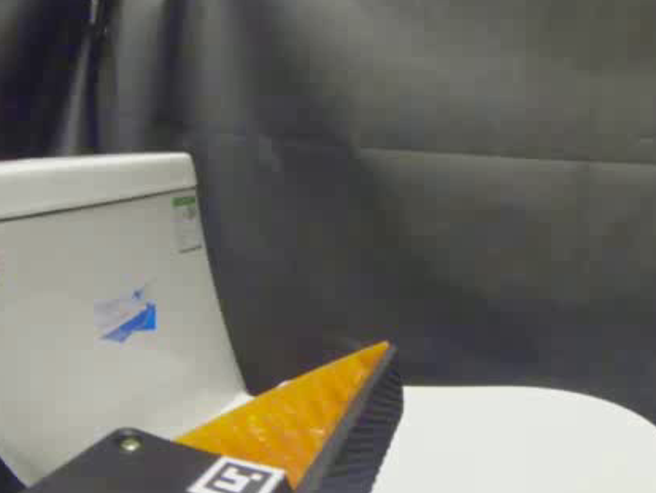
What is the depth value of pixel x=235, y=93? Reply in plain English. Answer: Pixel x=235, y=93 sits 79.8 cm from the camera.
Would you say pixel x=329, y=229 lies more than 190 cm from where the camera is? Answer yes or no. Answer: No.
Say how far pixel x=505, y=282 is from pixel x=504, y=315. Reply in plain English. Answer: The vector from pixel x=505, y=282 to pixel x=504, y=315 has a length of 5.6 cm.
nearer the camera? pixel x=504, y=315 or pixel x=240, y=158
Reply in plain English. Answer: Comparing pixel x=504, y=315 and pixel x=240, y=158, the smaller distance from the camera belongs to pixel x=504, y=315.
